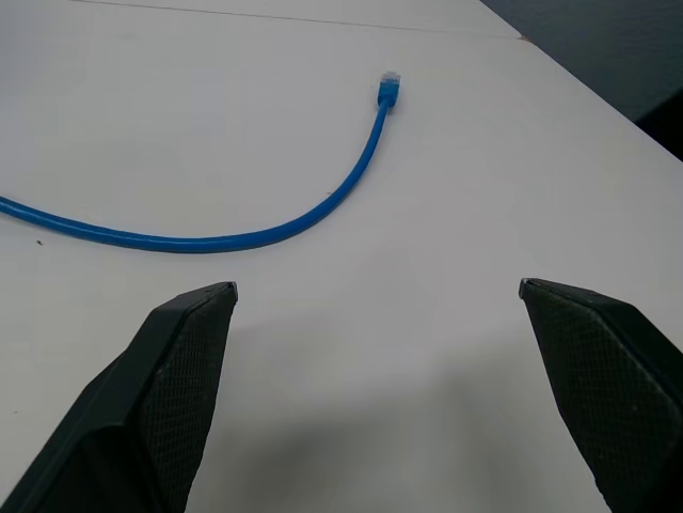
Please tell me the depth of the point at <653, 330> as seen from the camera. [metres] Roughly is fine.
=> About 0.07 metres.
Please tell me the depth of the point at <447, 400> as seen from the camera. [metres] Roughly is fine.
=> About 0.13 metres.
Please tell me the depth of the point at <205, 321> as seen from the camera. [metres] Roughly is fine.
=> About 0.08 metres.
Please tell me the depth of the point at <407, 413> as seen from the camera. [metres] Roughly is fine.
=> About 0.13 metres.
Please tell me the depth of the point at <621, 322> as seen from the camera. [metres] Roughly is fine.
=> About 0.07 metres.
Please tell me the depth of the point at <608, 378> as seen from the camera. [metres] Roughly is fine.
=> About 0.07 metres.
